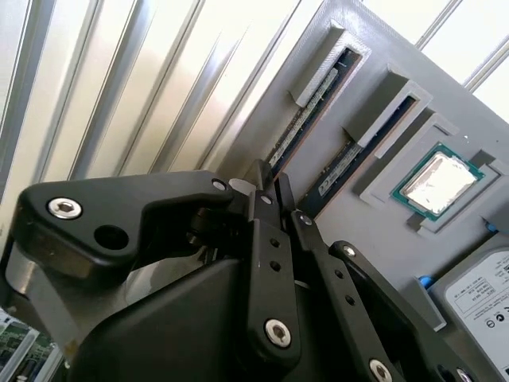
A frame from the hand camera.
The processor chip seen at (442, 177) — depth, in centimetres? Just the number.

16.9

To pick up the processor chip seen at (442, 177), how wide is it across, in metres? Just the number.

0.036

